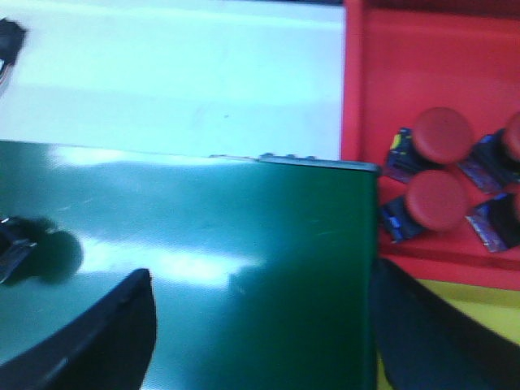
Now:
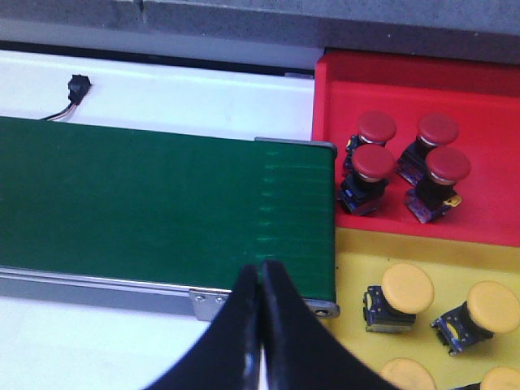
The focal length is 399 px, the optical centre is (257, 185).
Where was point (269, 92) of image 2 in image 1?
[278, 31]
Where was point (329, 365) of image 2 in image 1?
on the gripper
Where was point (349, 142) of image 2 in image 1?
[398, 140]
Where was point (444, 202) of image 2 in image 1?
out of view
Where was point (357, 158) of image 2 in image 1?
[415, 197]
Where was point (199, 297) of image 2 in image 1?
out of view
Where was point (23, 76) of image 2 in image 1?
out of view
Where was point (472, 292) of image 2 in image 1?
out of view
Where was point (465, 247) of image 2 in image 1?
out of view
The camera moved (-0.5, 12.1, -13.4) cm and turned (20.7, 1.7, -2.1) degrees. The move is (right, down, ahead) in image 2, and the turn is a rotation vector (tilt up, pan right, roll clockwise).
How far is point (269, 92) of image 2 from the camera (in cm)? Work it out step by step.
Same point in image 1: (278, 31)
Lens distortion: small
With the camera's turn undone = (278, 31) rotated by (-20.7, -1.7, 2.1) degrees = (268, 183)
Shift in y = 183 − 92 = 91 px
Pixels from centre = 183 − 185 = -2 px
Depth = (focal length × move down − pixels from centre × move ahead) ÷ shift = (399 × 12.1 − (-2) × (-13.4)) ÷ 91 = (4827.9 − 26.8) ÷ 91 = 4801.1 ÷ 91 = 52.8 cm
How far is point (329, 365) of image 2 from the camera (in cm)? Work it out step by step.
Same point in image 1: it moves with the camera, so can't triangulate
Estimated depth ≈ 6.6 cm
